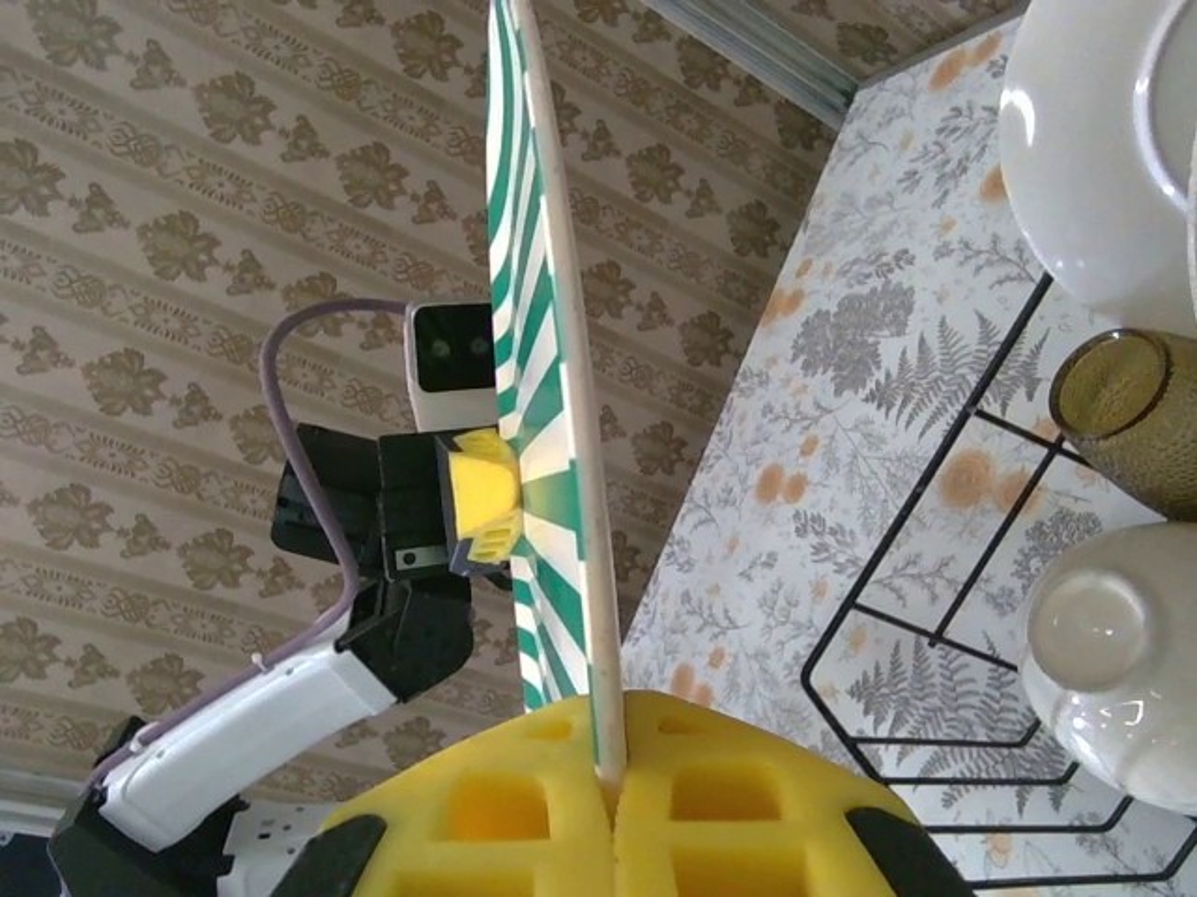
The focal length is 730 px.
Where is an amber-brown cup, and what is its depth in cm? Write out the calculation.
Position in the image: (1124, 391)
Edge pixels: (1123, 329), (1123, 488)
Size in pixels = 488 - 329 = 159 px
Physical size ≈ 6.6 cm
Depth = focal length × physical size / size in pixels = 730 × 6.6 / 159 = 30.3 cm
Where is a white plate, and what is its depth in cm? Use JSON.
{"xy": [1098, 98], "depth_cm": 28.3}
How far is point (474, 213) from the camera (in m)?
0.770
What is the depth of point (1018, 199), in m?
0.304
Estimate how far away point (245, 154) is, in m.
0.696
